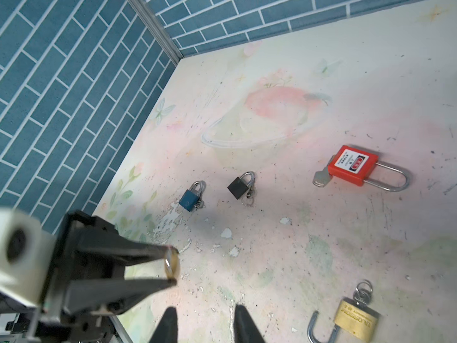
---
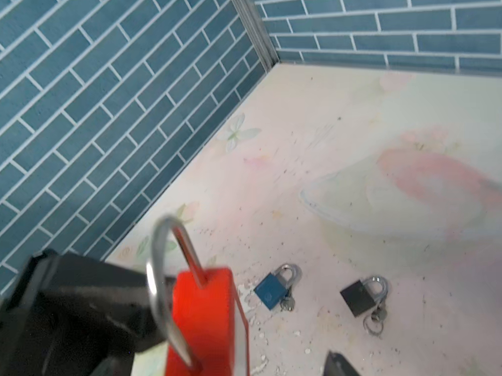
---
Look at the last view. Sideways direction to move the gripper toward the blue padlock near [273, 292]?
right

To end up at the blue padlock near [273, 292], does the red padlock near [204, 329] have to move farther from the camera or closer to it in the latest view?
farther

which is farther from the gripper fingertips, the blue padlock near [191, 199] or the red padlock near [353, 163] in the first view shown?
blue padlock

